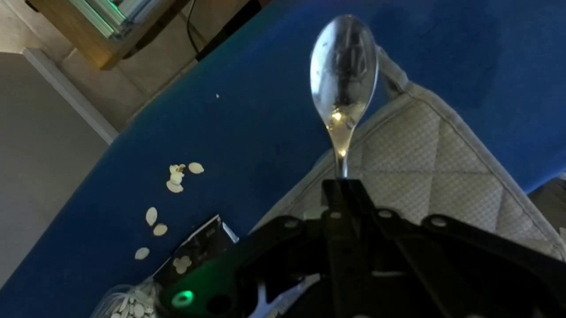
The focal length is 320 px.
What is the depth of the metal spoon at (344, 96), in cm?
16.8
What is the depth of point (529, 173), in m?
0.365
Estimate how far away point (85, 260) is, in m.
0.417
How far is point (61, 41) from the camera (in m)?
1.144
